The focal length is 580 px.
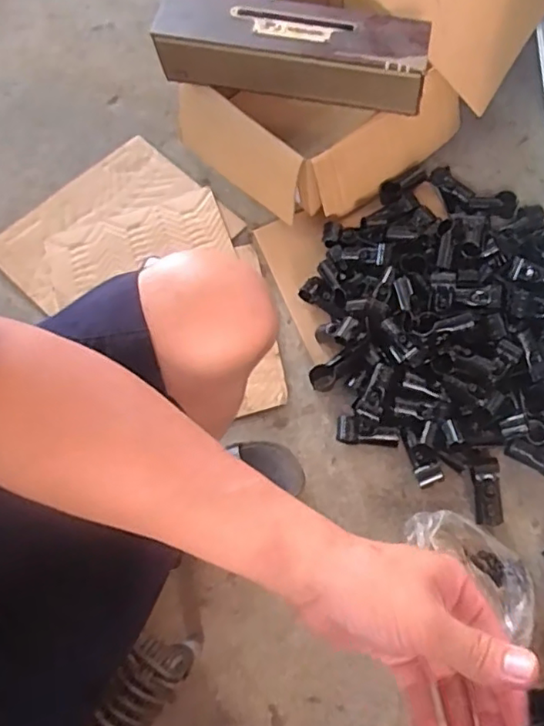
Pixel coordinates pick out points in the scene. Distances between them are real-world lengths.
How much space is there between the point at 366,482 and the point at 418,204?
0.43 meters

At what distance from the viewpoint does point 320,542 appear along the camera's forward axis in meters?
0.35

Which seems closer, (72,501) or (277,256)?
(72,501)

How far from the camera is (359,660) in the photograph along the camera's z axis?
72.2 centimetres

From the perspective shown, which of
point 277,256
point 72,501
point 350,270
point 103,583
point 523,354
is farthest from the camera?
point 277,256

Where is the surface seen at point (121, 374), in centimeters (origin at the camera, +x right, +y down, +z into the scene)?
(-9.3, 0.4, 40.3)

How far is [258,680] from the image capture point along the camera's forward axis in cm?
72.5

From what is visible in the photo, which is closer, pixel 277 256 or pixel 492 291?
pixel 492 291

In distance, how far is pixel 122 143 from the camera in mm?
1011

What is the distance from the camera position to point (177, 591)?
77.3cm

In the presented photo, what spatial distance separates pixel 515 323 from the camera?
0.75 meters

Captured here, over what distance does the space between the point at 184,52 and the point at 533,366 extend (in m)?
0.66

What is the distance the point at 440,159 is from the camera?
911 millimetres

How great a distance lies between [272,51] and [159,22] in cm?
16.1

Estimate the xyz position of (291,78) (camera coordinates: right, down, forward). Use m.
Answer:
(0.031, -0.413, 0.795)

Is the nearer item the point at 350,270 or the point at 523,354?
the point at 523,354

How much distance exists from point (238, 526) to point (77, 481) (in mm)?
98

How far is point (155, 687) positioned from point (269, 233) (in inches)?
24.32

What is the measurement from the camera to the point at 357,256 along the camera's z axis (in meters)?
0.83

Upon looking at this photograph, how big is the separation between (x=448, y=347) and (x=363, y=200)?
29.3cm

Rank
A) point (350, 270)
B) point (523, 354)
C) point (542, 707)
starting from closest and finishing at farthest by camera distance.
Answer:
point (542, 707) < point (523, 354) < point (350, 270)

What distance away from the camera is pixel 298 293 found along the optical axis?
86.8 centimetres

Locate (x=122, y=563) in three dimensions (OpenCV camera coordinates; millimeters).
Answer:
(-110, 152, 501)
